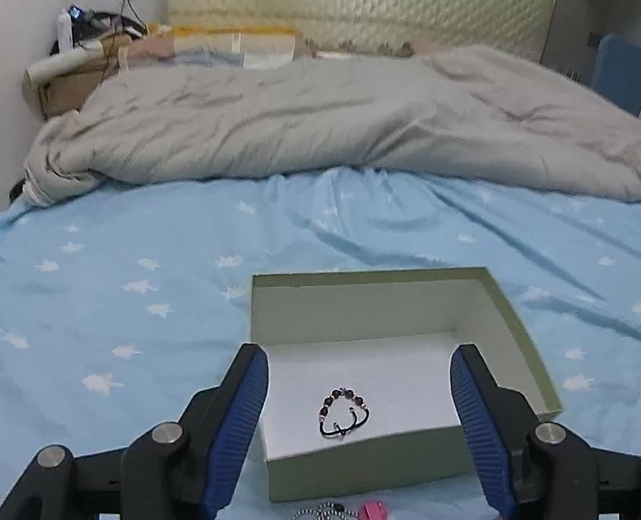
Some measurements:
<question>Can you tell how far the shallow green cardboard box @ (x=529, y=352) is from the camera in mm?</question>
<answer>approximately 341 mm</answer>
<question>Taking the spot at (x=302, y=424) as the reference, how far behind it is the spot at (x=330, y=227) in depth in mm?</question>
<answer>approximately 237 mm</answer>
<question>how far away is the spot at (x=48, y=231) from the camera in this shot
Give it in mm.</question>
<answer>approximately 574 mm</answer>
<question>Need to know the nearer one: the spot at (x=411, y=378) or the spot at (x=457, y=133).</question>
<answer>the spot at (x=411, y=378)</answer>
